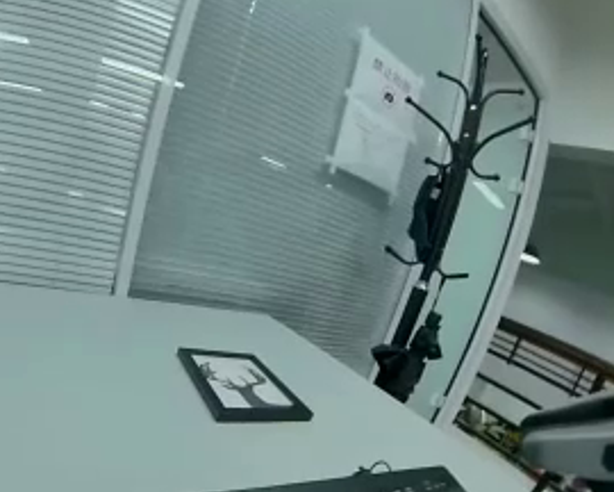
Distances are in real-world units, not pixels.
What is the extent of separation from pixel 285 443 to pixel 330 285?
2.643 ft

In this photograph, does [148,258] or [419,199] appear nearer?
[148,258]

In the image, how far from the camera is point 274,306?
40.97 inches

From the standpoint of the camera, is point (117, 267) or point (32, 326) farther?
point (117, 267)

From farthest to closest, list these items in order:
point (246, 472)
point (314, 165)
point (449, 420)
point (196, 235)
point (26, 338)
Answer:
1. point (449, 420)
2. point (314, 165)
3. point (196, 235)
4. point (26, 338)
5. point (246, 472)

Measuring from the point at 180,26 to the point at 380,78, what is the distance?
2.120 feet

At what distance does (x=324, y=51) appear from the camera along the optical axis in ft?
3.257

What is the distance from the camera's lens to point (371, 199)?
3.932 feet

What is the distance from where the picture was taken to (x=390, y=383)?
958mm

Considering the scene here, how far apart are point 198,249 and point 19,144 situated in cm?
49.6

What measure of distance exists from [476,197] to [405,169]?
0.678m

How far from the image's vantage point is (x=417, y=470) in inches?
12.74

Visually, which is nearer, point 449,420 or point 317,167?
point 317,167

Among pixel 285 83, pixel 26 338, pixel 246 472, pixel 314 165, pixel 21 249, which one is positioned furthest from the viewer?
pixel 314 165

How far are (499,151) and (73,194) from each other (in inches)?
77.04

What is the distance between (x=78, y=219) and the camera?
65.9cm

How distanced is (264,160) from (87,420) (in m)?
0.792

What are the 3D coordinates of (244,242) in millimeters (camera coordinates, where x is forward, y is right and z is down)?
(941, -169, -12)

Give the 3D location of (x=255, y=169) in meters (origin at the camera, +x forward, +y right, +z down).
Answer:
(0.926, -0.131, -0.207)

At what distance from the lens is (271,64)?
35.59 inches

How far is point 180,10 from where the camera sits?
728 millimetres

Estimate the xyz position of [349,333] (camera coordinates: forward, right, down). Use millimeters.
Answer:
(1265, 163, 318)

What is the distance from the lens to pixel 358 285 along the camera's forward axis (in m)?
1.240
